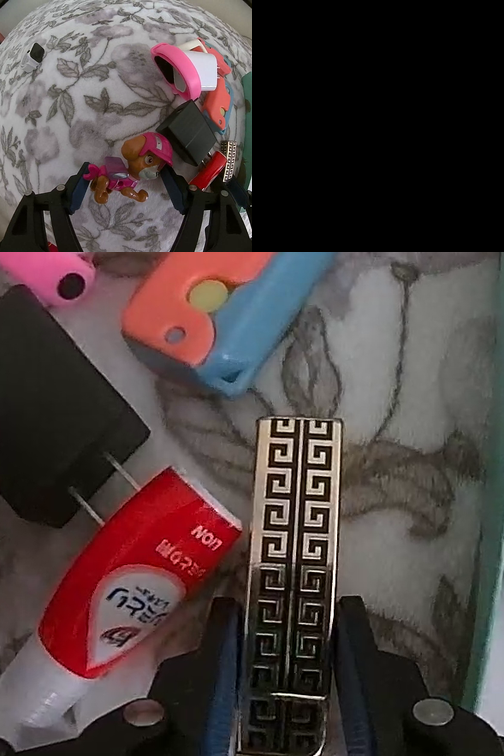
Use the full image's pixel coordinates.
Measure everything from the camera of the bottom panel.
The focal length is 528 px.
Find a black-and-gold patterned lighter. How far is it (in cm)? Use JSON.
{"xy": [292, 556], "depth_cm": 11.6}
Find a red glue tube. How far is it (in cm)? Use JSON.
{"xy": [134, 573], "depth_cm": 10.7}
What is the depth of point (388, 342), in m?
0.143
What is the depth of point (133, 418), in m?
0.123
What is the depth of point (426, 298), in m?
0.146
